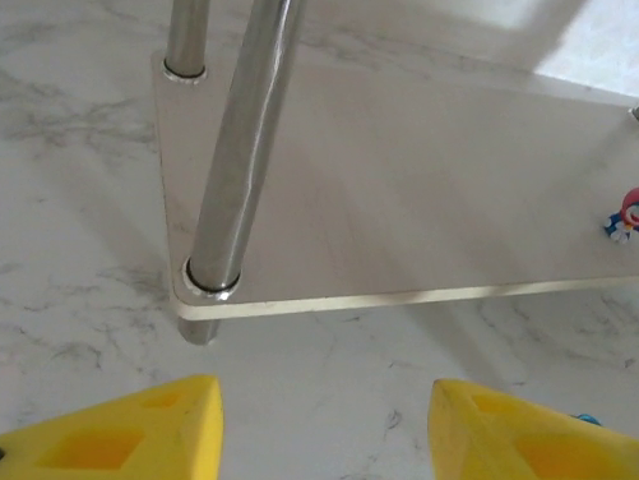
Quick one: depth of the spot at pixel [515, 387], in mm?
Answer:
I'd estimate 352 mm.
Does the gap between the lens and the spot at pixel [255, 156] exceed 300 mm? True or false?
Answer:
False.
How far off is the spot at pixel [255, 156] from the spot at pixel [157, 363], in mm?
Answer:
Around 161 mm, point to point.
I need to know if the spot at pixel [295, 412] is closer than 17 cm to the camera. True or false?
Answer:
False.
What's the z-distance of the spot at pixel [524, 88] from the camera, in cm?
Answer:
Somewhere near 60.9 cm.
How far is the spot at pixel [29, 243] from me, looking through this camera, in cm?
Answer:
30.3 cm, roughly.
